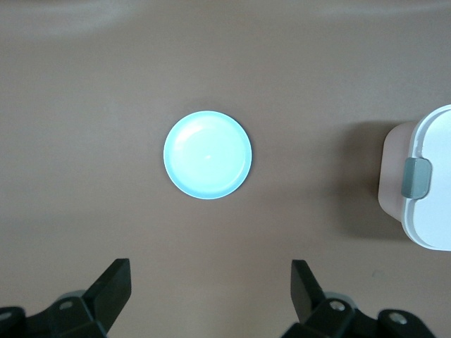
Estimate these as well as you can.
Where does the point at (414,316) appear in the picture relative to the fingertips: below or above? Below.
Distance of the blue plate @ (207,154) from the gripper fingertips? About 43.1 cm.
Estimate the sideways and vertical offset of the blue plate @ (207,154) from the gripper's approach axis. 3.3 cm left and 6.2 cm up.
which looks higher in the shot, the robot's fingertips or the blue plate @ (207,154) The blue plate @ (207,154).
